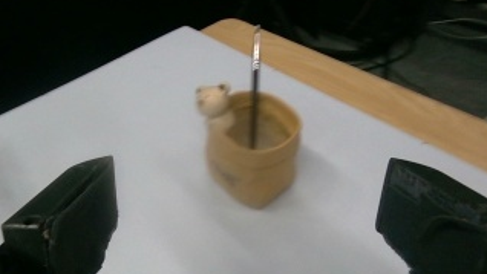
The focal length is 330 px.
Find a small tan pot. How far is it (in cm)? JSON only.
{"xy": [253, 172], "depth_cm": 26.2}
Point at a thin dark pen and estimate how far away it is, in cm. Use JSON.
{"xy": [256, 112], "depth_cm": 29.5}
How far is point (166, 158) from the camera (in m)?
0.353
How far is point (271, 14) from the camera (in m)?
1.426
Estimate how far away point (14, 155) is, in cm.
37.9
